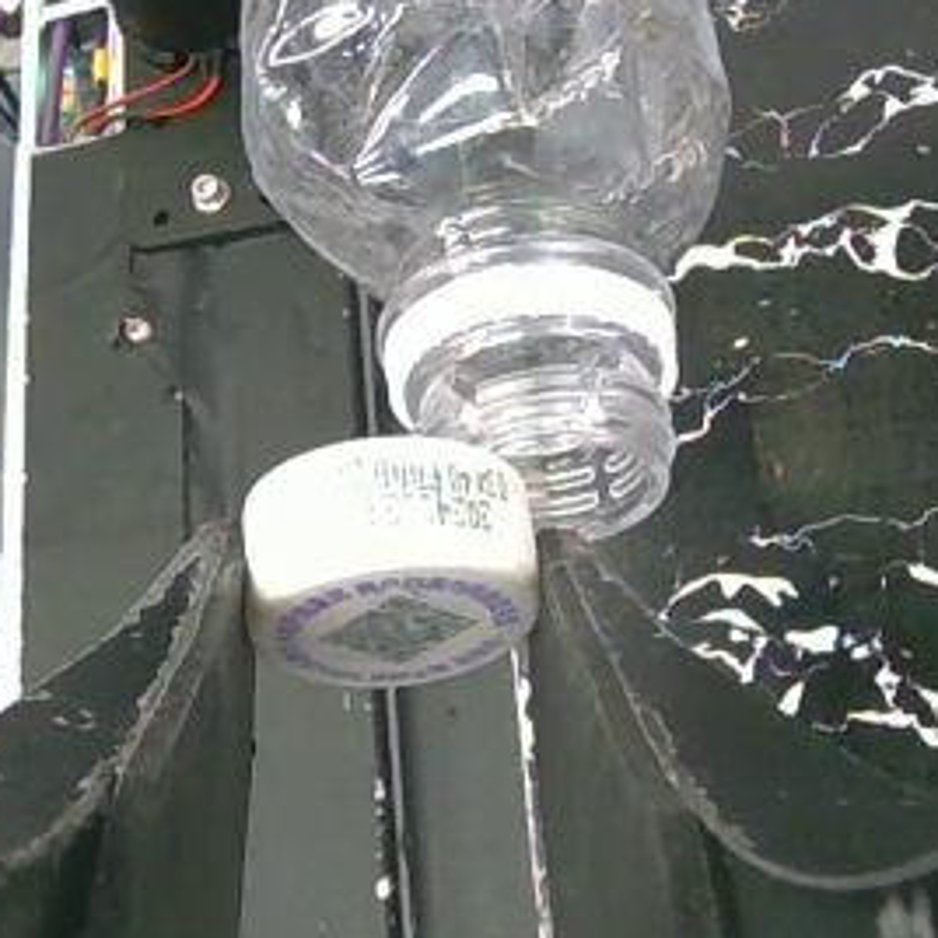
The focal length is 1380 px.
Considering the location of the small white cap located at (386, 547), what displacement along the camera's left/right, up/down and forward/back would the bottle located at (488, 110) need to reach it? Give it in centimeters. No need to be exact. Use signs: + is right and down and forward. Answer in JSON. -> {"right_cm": -1, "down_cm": 5, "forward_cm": -3}
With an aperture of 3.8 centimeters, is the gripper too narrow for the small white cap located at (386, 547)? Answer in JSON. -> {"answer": false}
